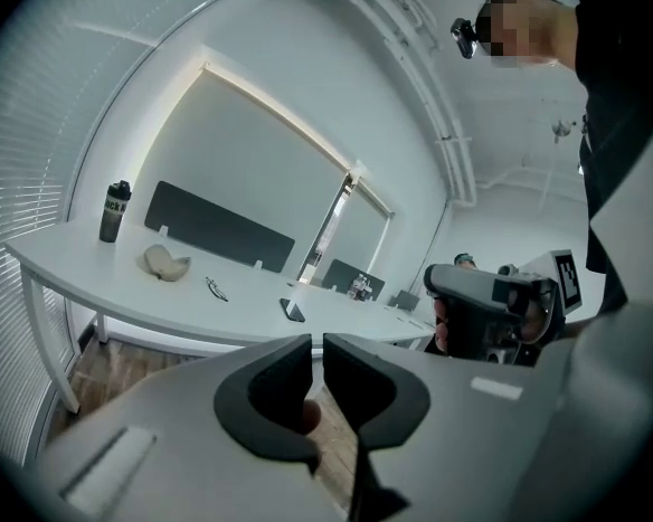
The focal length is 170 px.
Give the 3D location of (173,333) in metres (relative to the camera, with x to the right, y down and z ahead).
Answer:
(-0.354, 0.174, 0.296)

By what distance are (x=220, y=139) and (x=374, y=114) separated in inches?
47.28

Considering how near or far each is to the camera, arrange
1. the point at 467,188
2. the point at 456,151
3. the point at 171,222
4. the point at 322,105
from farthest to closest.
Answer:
the point at 467,188, the point at 456,151, the point at 322,105, the point at 171,222

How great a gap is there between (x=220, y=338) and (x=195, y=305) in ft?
0.39

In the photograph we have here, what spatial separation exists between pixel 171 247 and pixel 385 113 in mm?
1859

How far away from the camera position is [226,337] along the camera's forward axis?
0.37 metres

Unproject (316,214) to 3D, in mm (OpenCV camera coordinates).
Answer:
(-73, -364, 1275)

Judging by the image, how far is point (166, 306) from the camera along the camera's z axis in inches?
12.15

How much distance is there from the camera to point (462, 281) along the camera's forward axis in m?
0.13

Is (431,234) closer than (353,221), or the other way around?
(353,221)

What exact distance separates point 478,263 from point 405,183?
67.56 inches

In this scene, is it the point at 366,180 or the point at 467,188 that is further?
the point at 467,188

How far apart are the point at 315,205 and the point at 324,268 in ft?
1.91

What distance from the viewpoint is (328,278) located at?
1.27 m

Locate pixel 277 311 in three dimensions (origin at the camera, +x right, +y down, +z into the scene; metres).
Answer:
(-0.182, 0.191, 0.611)

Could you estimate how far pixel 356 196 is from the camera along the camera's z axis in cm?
150.3

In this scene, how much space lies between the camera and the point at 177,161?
64.3 cm

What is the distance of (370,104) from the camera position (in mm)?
1069

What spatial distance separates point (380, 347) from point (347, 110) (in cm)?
145.6

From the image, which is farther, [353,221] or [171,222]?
[353,221]

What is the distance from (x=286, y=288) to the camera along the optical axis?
2.925 feet

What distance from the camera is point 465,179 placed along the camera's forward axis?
1924 mm

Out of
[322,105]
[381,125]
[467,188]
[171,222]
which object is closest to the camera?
[171,222]
